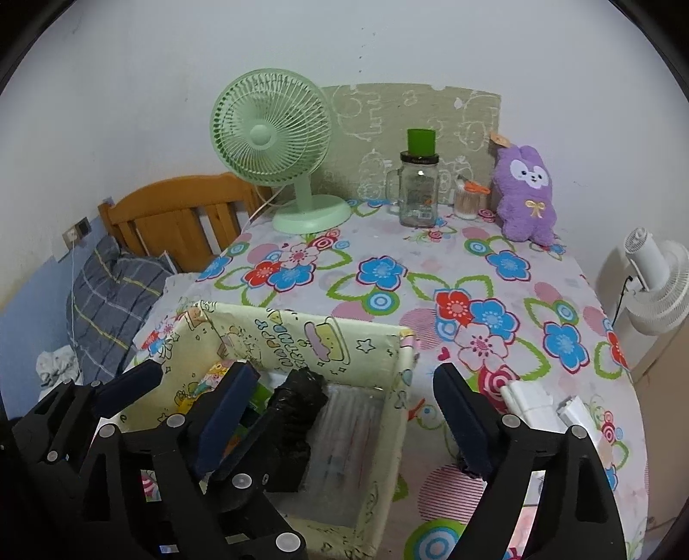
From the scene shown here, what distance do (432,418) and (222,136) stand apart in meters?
0.500

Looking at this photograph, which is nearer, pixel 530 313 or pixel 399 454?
pixel 399 454

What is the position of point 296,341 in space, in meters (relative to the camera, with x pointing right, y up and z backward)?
(-0.038, -0.038, -0.213)

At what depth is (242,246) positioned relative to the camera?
19.70 inches

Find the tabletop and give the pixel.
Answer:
(388, 241)

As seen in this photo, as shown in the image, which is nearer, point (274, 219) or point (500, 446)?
point (500, 446)

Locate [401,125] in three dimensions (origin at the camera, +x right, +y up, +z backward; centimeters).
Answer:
(13.0, 37.0, -48.1)

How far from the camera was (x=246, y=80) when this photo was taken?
29.1 centimetres

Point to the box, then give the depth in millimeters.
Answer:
(302,340), 210 millimeters

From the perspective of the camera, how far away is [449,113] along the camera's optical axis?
16.99 inches

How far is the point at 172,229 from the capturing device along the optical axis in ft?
2.605

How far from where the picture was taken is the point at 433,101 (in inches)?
16.69

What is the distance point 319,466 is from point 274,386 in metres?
0.092

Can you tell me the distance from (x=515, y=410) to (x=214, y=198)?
31.94 inches

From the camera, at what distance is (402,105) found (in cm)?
44.9

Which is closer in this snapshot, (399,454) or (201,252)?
(399,454)

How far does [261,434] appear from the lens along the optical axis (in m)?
0.094

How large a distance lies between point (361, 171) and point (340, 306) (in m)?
0.389

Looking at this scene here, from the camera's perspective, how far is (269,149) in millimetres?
363
